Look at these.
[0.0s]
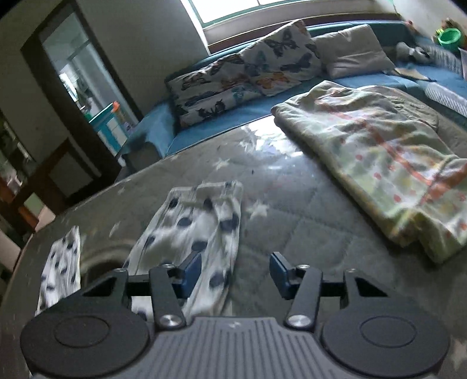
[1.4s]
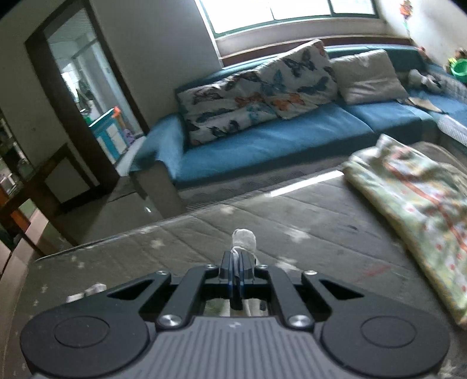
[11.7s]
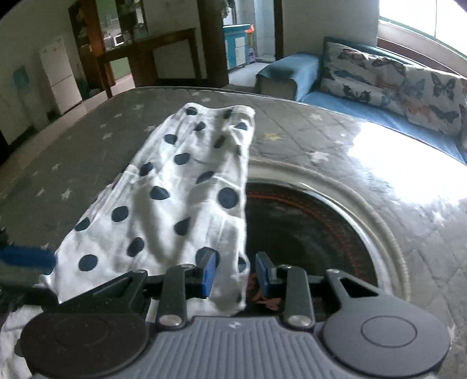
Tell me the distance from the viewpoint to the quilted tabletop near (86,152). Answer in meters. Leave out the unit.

0.340

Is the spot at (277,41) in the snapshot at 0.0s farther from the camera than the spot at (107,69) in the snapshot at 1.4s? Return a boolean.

False

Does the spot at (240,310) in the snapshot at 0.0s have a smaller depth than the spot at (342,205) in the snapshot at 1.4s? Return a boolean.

True

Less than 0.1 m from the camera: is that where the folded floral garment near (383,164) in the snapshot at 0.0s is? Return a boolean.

False

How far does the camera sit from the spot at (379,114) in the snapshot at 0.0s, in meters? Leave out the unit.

0.240

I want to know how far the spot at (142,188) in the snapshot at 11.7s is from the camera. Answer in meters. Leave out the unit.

0.230

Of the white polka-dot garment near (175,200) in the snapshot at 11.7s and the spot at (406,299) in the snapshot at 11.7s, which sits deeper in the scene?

white polka-dot garment near (175,200) in the snapshot at 11.7s

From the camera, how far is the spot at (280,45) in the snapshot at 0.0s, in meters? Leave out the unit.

1.303

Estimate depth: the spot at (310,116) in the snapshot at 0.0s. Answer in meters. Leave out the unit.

0.305

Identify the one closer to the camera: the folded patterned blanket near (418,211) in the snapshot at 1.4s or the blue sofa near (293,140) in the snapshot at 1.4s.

folded patterned blanket

